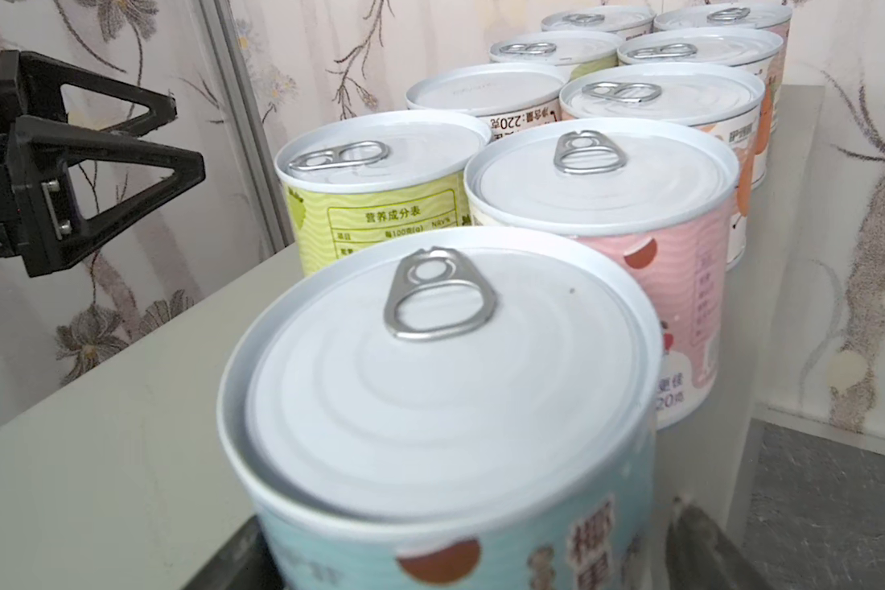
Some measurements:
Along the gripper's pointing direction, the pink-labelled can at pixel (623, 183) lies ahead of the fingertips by eight centimetres.
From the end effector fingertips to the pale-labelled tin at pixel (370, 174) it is eleven centimetres.
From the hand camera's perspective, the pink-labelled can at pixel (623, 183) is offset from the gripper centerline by three centimetres up.
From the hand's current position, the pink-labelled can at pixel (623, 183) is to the right.
